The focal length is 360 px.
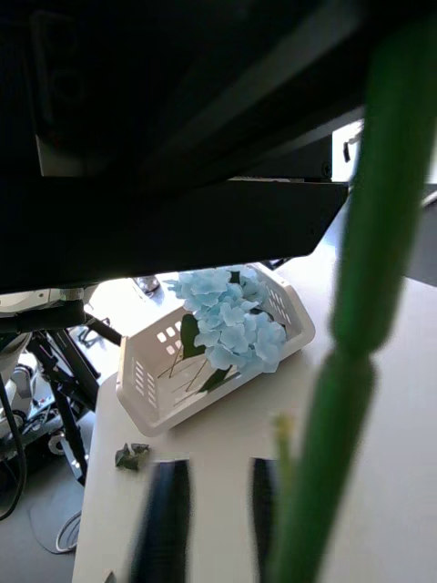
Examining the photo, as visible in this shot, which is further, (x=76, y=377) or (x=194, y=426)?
(x=76, y=377)

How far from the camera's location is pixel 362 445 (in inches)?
17.39

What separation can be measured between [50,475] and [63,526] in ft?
1.595

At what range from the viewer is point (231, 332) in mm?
592

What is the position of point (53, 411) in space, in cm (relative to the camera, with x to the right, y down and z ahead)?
(-114.3, 84.5, 253.3)

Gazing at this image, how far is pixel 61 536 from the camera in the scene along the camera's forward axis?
1677 millimetres

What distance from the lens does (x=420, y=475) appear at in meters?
0.381

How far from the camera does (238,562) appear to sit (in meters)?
0.402

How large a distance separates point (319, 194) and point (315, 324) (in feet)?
2.134

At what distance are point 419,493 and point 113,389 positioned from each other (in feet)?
2.403

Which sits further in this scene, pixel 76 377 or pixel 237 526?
pixel 76 377

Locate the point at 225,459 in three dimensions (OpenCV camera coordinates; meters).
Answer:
(0.017, 0.252, 0.539)

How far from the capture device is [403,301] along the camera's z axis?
0.631 m

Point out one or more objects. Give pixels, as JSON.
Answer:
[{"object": "stem", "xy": [359, 319]}]

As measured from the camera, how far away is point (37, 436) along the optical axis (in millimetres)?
2353

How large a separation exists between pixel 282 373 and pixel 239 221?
1.947 feet

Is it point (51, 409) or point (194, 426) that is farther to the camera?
point (51, 409)

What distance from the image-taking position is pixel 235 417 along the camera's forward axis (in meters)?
0.603
